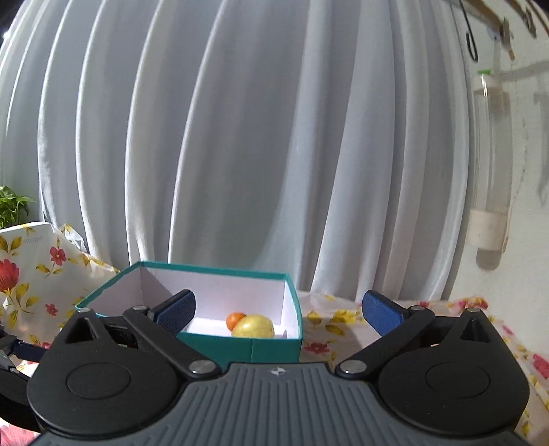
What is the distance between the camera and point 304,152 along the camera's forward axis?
522 millimetres

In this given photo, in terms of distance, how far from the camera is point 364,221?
0.550 metres

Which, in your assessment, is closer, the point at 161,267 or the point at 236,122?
the point at 161,267

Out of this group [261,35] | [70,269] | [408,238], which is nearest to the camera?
[70,269]

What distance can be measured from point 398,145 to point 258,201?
343 millimetres

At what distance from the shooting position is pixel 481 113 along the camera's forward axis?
0.443 meters

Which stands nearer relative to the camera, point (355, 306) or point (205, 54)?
point (205, 54)

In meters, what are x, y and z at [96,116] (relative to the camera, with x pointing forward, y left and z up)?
(0.451, 0.428, 0.272)

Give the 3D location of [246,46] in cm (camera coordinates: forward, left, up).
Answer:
(44.8, 6.7, 40.2)

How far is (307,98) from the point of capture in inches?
19.50

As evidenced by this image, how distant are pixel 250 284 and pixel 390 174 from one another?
0.378 m

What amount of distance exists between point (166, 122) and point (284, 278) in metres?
0.405

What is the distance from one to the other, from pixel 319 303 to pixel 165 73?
23.97 inches

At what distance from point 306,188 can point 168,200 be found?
0.992 ft

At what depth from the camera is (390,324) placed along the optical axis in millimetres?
97

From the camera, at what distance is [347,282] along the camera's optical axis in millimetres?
588

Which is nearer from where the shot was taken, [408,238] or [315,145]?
[315,145]

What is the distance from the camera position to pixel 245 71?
0.467m

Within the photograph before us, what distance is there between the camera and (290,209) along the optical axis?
0.555 metres

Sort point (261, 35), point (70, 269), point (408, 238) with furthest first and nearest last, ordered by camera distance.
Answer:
1. point (408, 238)
2. point (261, 35)
3. point (70, 269)

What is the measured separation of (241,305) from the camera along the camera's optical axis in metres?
0.455

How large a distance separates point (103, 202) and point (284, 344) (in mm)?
550

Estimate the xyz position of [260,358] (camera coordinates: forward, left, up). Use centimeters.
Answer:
(25.4, 1.8, -13.7)
